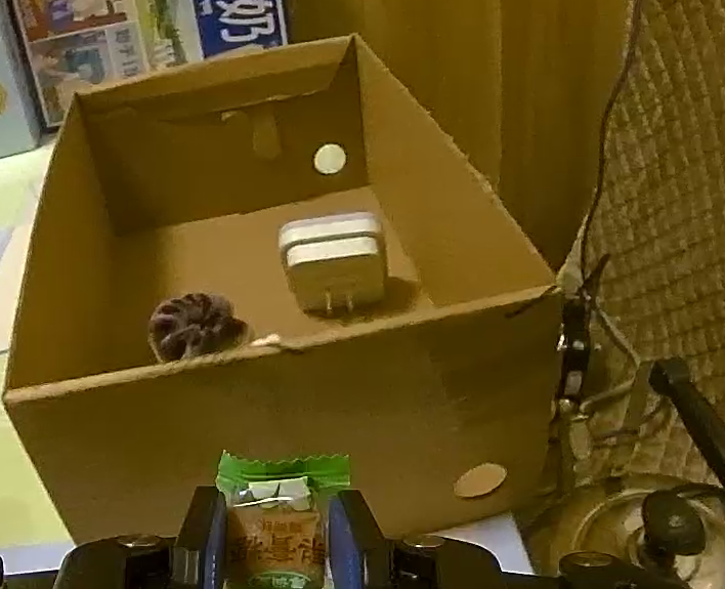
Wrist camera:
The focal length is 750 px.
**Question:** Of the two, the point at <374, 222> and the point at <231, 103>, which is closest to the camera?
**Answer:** Out of the point at <374, 222> and the point at <231, 103>, closest to the camera is the point at <374, 222>.

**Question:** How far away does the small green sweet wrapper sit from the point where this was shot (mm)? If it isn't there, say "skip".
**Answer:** The camera is separated from the small green sweet wrapper by 131 mm.

